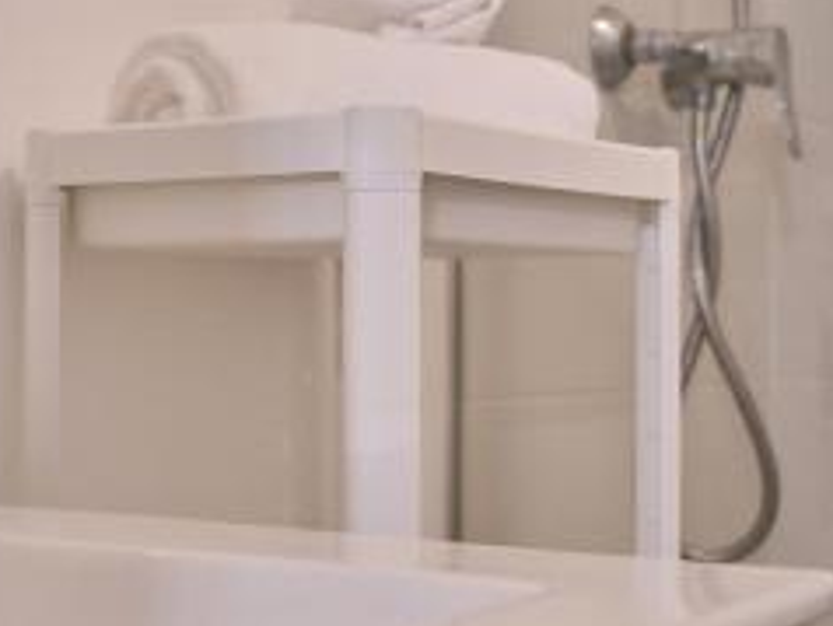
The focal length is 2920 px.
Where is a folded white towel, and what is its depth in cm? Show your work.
Pixel: (344, 78)
Endpoints: (124, 68), (596, 96)
Apparent size = √((596 - 124)² + (96 - 68)²) = 473 px
Real size ≈ 29.5 cm
Depth = focal length · real size / apparent size = 2920 · 29.5 / 473 = 182.1 cm
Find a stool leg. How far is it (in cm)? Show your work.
Pixel: (659, 382)
Endpoints: (659, 204), (659, 557)
Apparent size = 557 - 204 = 353 px
Real size ≈ 24.3 cm
Depth = focal length · real size / apparent size = 2920 · 24.3 / 353 = 201.0 cm
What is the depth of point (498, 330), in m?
2.322
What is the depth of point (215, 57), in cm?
179.7
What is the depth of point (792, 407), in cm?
259.7
